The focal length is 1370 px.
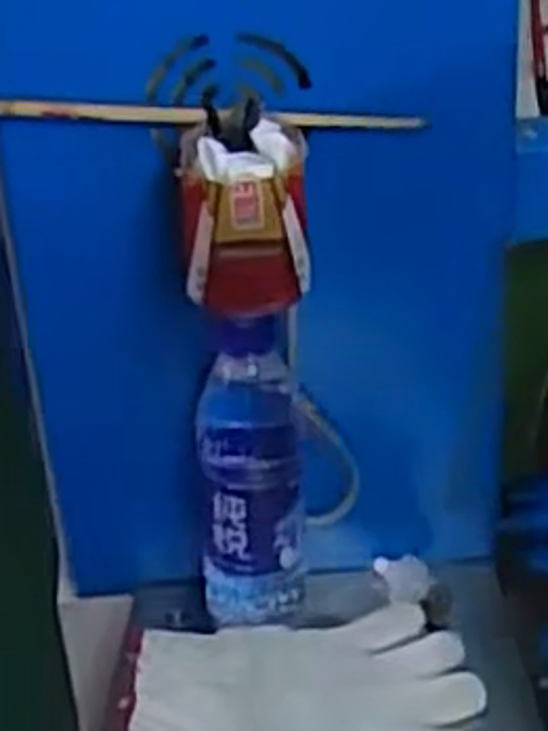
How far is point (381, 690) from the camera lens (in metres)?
0.825

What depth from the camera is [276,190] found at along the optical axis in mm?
664

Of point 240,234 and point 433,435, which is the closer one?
point 240,234

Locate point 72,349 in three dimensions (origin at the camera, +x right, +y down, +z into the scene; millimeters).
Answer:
(-125, -10, 851)

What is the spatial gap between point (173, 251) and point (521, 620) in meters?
0.362

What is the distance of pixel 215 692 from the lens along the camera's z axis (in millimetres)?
816

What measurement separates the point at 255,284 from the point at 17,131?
154mm

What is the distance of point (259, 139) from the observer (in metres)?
0.708

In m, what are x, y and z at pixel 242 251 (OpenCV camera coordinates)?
(-0.016, -0.058, 0.687)

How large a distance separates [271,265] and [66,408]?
9.32 inches

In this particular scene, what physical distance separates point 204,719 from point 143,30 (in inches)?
15.29

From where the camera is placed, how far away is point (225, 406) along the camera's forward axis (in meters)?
0.802

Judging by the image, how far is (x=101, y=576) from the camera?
3.008ft

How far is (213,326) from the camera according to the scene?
2.660 feet

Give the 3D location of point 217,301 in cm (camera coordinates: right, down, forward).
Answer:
(-3.0, -3.3, 71.1)

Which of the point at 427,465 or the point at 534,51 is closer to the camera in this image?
the point at 534,51

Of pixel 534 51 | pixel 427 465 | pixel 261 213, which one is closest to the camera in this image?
pixel 261 213

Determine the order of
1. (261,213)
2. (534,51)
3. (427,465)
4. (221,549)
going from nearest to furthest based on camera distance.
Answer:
(261,213)
(534,51)
(221,549)
(427,465)

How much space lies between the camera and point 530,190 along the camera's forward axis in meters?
0.744

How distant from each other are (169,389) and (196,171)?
0.210 m

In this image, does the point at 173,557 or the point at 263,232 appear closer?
the point at 263,232

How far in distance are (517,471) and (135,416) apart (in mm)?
288

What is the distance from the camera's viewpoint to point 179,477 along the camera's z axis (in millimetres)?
883
